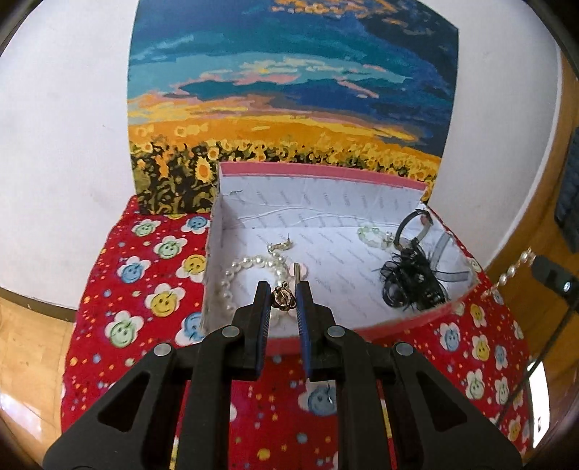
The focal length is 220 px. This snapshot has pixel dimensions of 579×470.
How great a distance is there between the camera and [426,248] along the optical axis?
10.83 inches

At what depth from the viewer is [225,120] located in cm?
23.7

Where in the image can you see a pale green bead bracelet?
(373, 235)

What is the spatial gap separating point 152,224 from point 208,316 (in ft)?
0.63

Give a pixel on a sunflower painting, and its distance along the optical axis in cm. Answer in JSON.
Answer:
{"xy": [290, 101], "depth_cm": 23.7}

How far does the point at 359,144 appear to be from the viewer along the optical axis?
0.28 meters

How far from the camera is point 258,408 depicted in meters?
0.13

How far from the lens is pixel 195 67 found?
191mm

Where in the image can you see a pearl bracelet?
(248, 264)

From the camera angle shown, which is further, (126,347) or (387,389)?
(126,347)

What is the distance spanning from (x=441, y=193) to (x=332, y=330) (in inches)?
19.90

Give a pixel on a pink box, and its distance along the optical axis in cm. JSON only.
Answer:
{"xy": [405, 322], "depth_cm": 15.2}

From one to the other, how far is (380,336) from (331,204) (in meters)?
0.17

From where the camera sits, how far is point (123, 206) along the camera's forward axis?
320 millimetres

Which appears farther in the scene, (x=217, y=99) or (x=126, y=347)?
(x=217, y=99)

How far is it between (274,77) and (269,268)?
22.0cm

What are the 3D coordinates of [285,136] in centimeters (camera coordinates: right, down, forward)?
(0.3, -11.9, 26.2)

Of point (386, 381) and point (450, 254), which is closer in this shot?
point (386, 381)

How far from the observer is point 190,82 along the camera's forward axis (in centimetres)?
20.1

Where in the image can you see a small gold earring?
(283, 299)

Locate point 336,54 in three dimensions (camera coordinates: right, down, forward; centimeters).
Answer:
(6.7, -22.0, 20.7)

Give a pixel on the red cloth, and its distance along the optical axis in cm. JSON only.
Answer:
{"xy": [152, 289], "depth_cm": 19.1}

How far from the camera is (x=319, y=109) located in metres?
0.25
